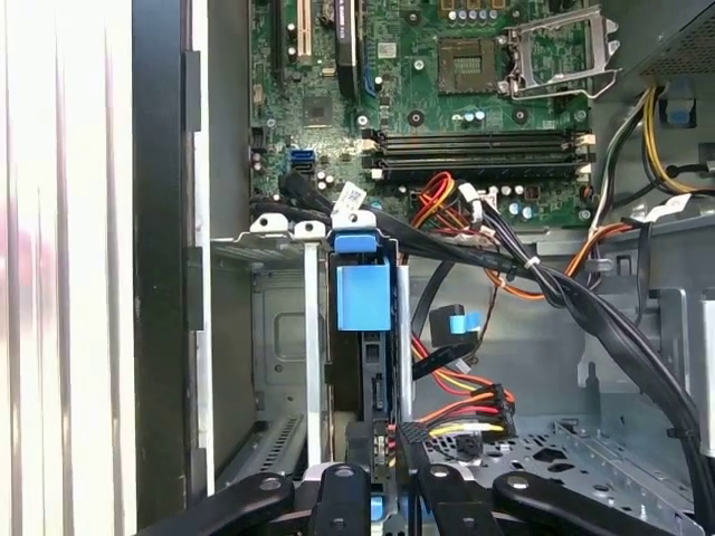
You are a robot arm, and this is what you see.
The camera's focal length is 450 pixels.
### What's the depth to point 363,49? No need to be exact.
The depth is 290 mm.

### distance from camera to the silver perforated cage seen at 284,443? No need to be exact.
It's about 262 mm away.

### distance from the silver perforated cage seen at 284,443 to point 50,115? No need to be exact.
Around 312 mm, point to point.

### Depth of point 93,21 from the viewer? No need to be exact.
Depth: 347 mm.

